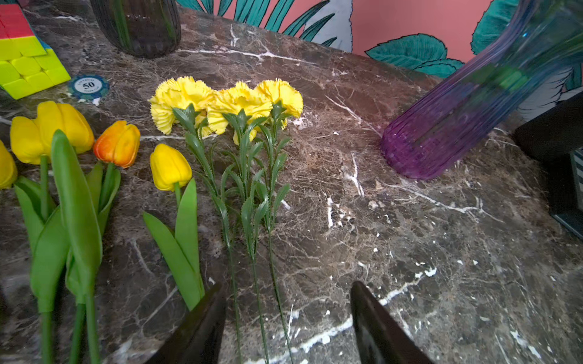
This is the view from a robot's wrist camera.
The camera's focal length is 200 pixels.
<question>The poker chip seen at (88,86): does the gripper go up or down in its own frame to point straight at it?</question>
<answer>up</answer>
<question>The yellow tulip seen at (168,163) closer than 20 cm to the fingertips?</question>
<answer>yes</answer>
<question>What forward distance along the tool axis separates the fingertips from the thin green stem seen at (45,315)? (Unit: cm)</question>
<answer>about 2.5 cm</answer>
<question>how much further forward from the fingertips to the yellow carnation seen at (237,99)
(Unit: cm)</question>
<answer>about 17.7 cm</answer>
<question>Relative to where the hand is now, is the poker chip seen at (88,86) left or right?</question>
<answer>left</answer>
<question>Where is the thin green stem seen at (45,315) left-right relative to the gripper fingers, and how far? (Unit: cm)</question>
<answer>17.0 cm left</answer>
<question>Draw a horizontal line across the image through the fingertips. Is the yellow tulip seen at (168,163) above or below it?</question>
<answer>above</answer>
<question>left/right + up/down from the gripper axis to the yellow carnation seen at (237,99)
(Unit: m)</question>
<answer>0.054 m left; 0.057 m up</answer>
